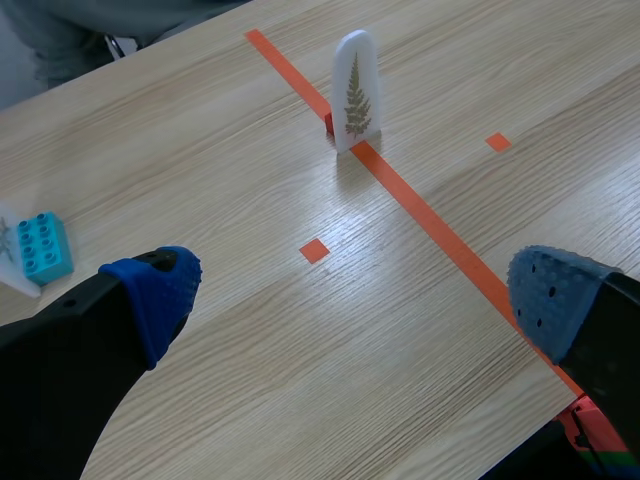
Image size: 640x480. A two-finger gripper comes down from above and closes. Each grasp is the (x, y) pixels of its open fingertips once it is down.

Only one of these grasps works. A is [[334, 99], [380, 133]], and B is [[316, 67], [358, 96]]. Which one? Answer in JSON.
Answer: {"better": "B", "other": "misses"}

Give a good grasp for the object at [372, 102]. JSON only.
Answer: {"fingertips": [[316, 95], [390, 46]]}

